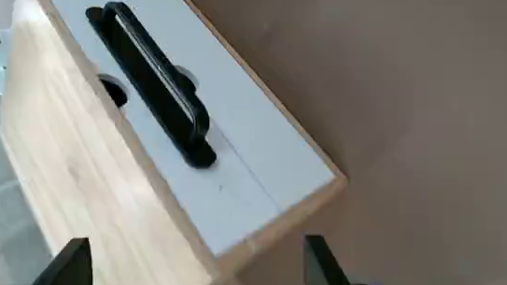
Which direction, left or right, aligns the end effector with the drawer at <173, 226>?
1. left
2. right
1
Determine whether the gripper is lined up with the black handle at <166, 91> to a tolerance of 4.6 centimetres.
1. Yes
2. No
2
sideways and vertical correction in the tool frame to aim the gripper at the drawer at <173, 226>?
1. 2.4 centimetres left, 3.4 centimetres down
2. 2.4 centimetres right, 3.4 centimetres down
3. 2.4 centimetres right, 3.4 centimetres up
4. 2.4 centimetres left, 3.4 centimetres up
1
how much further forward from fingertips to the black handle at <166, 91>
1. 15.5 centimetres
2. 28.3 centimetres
1
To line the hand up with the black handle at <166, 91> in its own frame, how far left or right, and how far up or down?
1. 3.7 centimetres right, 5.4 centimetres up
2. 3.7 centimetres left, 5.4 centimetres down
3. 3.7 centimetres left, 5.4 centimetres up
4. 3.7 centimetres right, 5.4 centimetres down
3
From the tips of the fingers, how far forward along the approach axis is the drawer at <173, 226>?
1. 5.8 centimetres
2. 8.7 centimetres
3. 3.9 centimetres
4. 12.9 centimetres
2
